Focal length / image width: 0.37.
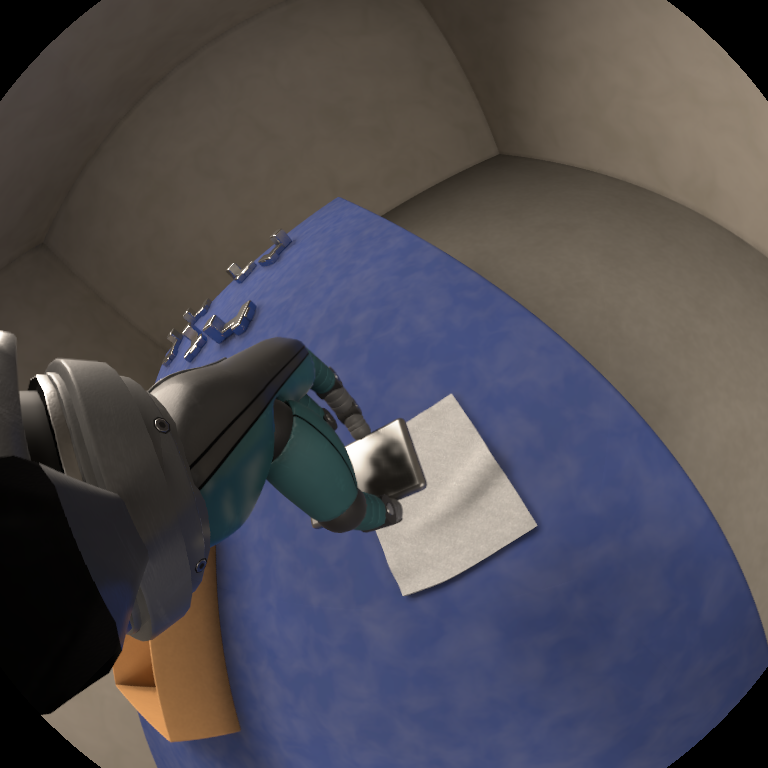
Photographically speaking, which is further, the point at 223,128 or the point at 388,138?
the point at 388,138

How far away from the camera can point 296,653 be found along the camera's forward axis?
25.1 cm

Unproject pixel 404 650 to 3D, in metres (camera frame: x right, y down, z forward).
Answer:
(0.022, 0.285, 0.213)

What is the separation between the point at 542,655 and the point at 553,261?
177.7cm

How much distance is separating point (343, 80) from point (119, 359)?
373.2cm

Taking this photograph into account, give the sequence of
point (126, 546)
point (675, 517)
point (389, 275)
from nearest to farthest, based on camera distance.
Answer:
point (126, 546) → point (675, 517) → point (389, 275)

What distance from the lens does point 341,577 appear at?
0.296 m

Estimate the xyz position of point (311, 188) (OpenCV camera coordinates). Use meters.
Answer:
(-0.756, -2.038, 2.453)

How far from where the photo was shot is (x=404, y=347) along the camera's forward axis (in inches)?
17.74

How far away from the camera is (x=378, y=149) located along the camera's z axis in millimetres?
2348

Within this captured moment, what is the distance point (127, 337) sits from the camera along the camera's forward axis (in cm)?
241.1

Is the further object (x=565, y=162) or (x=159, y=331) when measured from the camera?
(x=159, y=331)

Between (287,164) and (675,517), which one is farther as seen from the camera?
(287,164)

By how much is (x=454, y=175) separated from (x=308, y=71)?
206.7 centimetres

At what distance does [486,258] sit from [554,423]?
1696 millimetres

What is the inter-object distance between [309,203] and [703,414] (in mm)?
3473

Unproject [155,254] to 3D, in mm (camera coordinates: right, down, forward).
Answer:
(-2497, -1415, 2215)

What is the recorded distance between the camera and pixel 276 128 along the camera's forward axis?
1876 millimetres

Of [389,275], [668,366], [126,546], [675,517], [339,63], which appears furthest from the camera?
[339,63]

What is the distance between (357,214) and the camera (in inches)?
37.45

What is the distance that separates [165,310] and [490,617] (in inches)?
151.09

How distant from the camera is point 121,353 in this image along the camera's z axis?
2.240m

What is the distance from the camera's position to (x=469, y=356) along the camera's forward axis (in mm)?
381
